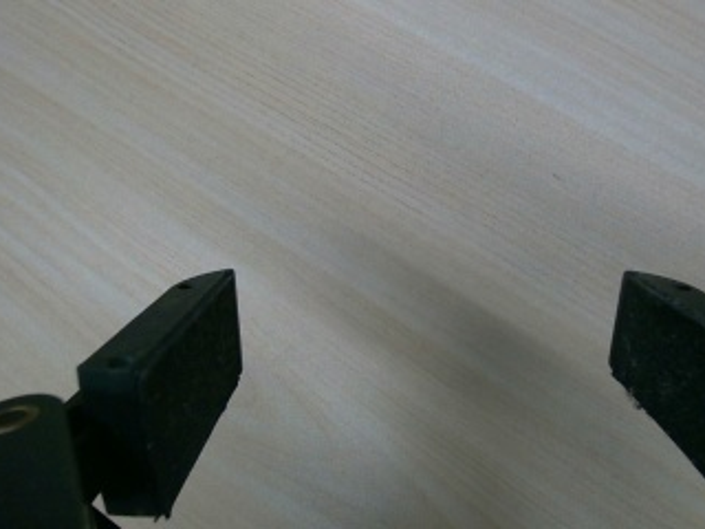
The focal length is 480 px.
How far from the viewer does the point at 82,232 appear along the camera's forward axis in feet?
0.556

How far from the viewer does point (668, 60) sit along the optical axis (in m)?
0.136

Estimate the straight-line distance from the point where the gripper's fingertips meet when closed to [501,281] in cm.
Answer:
4.1

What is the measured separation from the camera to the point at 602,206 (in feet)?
0.450

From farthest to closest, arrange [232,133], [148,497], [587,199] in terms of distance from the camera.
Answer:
[232,133] > [587,199] > [148,497]

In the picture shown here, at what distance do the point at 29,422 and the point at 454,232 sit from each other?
0.373 ft

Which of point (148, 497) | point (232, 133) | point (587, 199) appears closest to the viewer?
point (148, 497)

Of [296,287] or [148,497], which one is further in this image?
[296,287]

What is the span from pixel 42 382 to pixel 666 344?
0.593 ft

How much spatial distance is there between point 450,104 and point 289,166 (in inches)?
2.16

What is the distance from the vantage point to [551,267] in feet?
0.455

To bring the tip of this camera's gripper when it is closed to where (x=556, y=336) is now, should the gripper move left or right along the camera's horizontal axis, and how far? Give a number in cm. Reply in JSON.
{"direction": "right", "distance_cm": 4.3}

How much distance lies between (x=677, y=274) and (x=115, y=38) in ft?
0.659

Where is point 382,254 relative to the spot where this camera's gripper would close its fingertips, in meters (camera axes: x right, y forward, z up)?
(-0.007, 0.037, 0.010)

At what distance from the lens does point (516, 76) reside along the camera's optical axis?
145 mm

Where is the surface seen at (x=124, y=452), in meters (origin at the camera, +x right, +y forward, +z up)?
(-0.030, 0.066, -0.025)

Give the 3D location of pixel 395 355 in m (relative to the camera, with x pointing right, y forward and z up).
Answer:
(0.013, 0.145, -0.028)

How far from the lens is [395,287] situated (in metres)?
0.147

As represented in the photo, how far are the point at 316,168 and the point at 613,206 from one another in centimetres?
9.2

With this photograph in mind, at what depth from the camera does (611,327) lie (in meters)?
0.134

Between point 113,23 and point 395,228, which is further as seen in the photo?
point 113,23

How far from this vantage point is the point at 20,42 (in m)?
0.183

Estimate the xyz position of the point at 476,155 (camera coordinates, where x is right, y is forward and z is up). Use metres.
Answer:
(0.039, 0.146, 0.034)

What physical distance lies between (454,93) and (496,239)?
0.048m

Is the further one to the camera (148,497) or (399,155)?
(399,155)

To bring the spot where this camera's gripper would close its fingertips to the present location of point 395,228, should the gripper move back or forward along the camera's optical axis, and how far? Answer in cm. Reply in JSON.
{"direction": "forward", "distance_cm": 3.7}

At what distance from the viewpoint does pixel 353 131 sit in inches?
6.07
